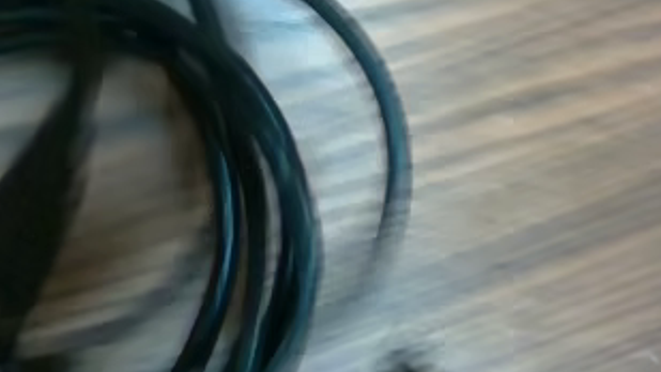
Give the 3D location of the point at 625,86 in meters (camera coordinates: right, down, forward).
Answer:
(0.078, -0.027, 0.194)

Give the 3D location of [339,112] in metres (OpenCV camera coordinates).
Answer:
(0.002, -0.019, 0.176)

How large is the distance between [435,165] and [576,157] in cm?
3.9

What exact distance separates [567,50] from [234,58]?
89 mm

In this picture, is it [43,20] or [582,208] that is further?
[582,208]

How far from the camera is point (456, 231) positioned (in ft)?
0.610

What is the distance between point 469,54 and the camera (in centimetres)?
18.3

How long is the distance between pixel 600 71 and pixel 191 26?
108mm

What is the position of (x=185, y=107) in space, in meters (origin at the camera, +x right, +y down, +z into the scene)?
(-0.036, -0.019, 0.166)

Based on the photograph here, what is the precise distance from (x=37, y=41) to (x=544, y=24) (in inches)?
5.07

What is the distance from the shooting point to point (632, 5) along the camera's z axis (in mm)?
193

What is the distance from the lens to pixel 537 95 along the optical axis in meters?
0.188

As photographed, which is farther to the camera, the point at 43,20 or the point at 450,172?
the point at 450,172

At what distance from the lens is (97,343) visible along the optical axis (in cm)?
16.6

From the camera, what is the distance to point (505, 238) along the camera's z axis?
18.9 cm

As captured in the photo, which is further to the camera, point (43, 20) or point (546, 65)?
point (546, 65)

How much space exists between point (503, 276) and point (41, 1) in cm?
13.5

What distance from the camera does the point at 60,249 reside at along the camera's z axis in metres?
0.162

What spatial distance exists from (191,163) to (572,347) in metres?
0.112

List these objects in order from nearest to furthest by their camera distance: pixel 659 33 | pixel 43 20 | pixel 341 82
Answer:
pixel 43 20, pixel 341 82, pixel 659 33

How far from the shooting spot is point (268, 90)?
17.1 cm

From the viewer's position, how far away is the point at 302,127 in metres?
0.174

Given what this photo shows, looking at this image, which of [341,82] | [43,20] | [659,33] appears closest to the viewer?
[43,20]
